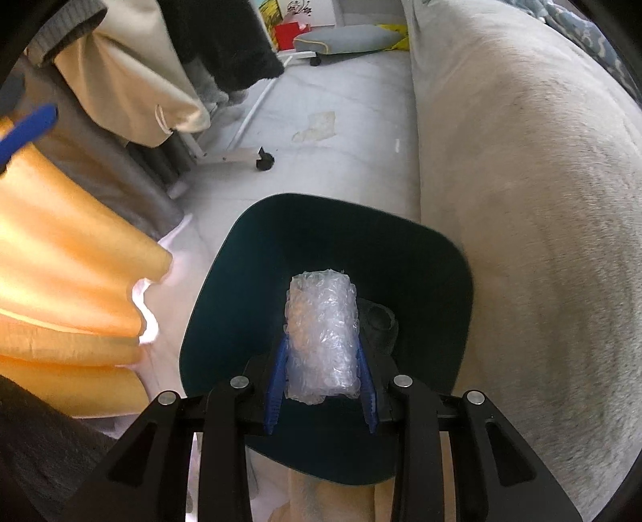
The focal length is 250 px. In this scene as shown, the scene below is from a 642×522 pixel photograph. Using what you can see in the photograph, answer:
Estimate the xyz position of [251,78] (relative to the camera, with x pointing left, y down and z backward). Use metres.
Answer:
(0.110, -0.307, -0.296)

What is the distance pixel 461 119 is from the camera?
197mm

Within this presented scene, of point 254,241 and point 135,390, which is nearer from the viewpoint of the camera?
point 254,241

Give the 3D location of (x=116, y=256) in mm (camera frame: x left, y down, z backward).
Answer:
(457, -32, -413)

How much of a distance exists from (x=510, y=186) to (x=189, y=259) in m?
0.64

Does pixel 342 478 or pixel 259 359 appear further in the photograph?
pixel 342 478

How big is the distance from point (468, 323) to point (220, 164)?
73.2cm

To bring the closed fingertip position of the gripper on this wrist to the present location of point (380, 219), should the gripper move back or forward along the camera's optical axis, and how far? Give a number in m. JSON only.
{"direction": "forward", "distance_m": 0.072}

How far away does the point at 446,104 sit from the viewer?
25.0 cm

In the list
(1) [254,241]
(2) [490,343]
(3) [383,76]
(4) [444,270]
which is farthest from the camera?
(3) [383,76]

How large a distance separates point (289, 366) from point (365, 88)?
0.90m

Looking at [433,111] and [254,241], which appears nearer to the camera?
[254,241]

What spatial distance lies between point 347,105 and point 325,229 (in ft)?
2.05

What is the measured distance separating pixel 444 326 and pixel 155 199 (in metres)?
0.62

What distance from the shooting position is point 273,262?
29.9cm

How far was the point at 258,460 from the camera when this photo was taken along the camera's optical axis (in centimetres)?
38.8

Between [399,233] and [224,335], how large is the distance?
20.4cm

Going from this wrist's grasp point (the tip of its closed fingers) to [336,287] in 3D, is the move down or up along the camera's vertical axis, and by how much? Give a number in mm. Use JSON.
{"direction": "up", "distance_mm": 29}

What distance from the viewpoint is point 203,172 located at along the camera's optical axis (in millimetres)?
651

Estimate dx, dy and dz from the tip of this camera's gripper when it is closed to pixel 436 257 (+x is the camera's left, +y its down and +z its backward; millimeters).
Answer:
(-102, -48, -71)

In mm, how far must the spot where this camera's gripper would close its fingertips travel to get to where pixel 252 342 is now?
204

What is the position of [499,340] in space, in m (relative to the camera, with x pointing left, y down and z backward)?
(-0.100, 0.039, -0.106)

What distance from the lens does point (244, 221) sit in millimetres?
222

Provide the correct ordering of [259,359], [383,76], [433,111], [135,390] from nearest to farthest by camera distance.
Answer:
[259,359] < [433,111] < [135,390] < [383,76]

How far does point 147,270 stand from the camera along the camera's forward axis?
508 mm

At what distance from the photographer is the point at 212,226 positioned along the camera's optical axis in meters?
0.58

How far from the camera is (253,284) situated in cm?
27.6
